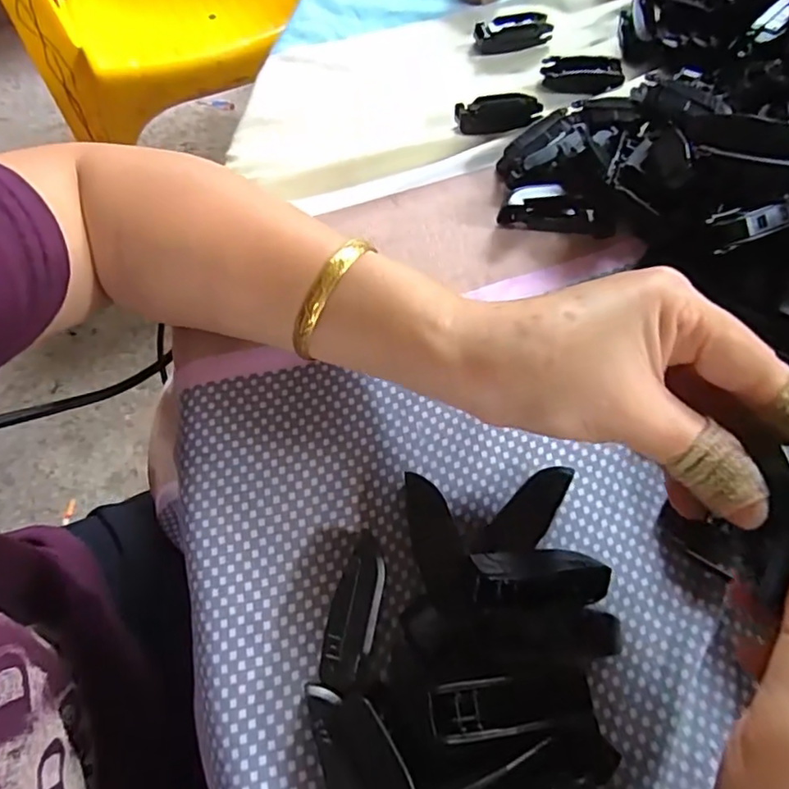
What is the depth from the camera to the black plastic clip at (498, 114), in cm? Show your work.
Opposite edges: (455, 121), (543, 107)
Actual size across the line of sight ≈ 5.2 cm
Apparent size = √((543 - 455)² + (121 - 107)²) = 89 px
Focal length ≈ 600 px
Depth = focal length × actual size / apparent size = 600 × 5.2 / 89 = 35.1 cm
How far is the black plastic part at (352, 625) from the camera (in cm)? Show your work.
Opposite edges: (369, 536), (337, 694)
Actual size across the line of sight ≈ 6.2 cm
Apparent size = √((369 - 337)² + (694 - 536)²) = 161 px
Depth = focal length × actual size / apparent size = 600 × 6.2 / 161 = 23.1 cm
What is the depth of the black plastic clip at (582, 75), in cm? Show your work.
Opposite edges: (540, 74), (625, 76)
Actual size across the line of sight ≈ 5.2 cm
Apparent size = √((625 - 540)² + (76 - 74)²) = 85 px
Depth = focal length × actual size / apparent size = 600 × 5.2 / 85 = 36.7 cm
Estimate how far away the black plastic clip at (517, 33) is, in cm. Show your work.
Opposite edges: (473, 39), (552, 26)
Actual size across the line of sight ≈ 5.1 cm
Apparent size = √((552 - 473)² + (39 - 26)²) = 80 px
Depth = focal length × actual size / apparent size = 600 × 5.1 / 80 = 38.2 cm
